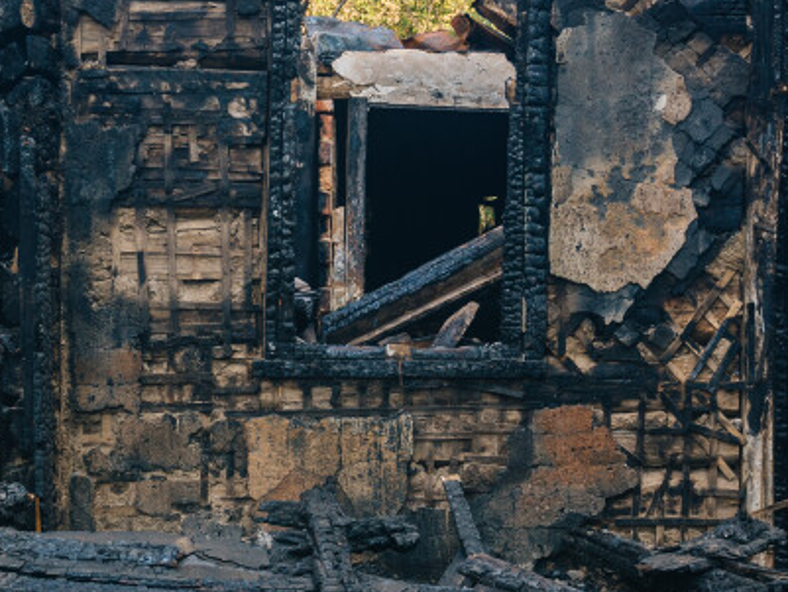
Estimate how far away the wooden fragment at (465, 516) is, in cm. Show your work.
Edge pixels: (447, 475), (479, 556)
Physical size ≈ 38.1 cm
Apparent size = sqrt((479 - 447)^2 + (556 - 475)^2) = 87 px
Focal length ≈ 1140 px
Depth = focal length * physical size / apparent size = 1140 * 38.1 / 87 = 499.2 cm
